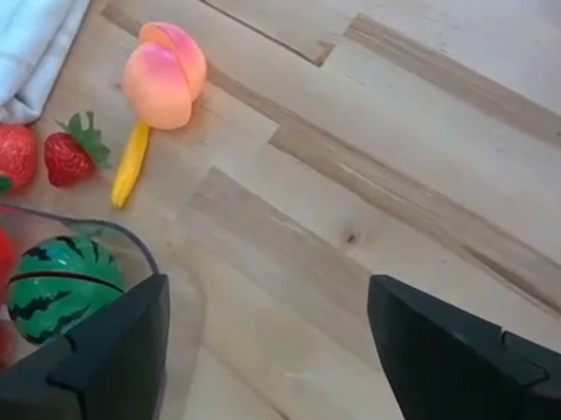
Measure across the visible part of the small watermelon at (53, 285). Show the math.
Physical span ≈ 5.6 cm
Edges: (10, 314), (107, 251)
Span in pixels = sqrt((107 - 10)^2 + (314 - 251)^2) = 116 px
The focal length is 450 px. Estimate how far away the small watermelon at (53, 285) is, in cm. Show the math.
Distance = focal length * physical span / span in pixels = 450 * 5.6 / 116 = 21.7 cm
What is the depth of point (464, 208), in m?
0.251
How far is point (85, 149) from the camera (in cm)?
27.9
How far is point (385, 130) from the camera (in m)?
0.266
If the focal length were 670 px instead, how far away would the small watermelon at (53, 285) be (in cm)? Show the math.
Distance = focal length * physical span / span in pixels = 670 * 5.6 / 116 = 32.3 cm
